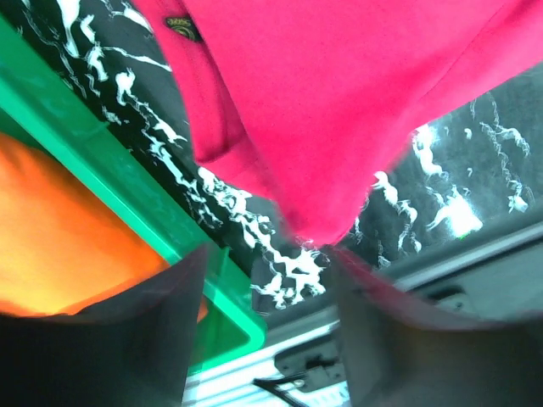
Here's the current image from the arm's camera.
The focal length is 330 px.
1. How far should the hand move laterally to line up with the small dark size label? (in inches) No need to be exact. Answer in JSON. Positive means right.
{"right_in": -2}
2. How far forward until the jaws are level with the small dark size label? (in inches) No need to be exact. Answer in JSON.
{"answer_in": 4}
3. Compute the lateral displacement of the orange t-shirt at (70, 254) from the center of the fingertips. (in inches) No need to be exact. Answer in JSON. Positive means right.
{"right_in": -5}
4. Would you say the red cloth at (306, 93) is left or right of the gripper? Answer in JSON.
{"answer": "right"}
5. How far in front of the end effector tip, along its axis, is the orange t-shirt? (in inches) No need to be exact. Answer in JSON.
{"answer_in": 1}
